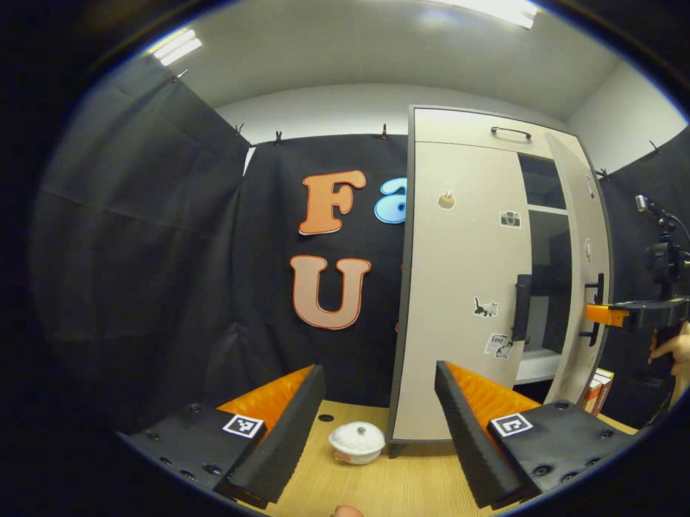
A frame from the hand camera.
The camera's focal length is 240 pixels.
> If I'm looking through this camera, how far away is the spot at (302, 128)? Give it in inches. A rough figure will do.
63 in.
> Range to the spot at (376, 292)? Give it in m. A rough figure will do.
0.85 m.
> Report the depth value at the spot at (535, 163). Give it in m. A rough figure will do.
0.41 m.
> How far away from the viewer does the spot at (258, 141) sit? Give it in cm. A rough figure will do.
107 cm.
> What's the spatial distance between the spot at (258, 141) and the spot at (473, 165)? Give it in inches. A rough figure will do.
44 in.
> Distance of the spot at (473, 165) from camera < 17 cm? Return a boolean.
False
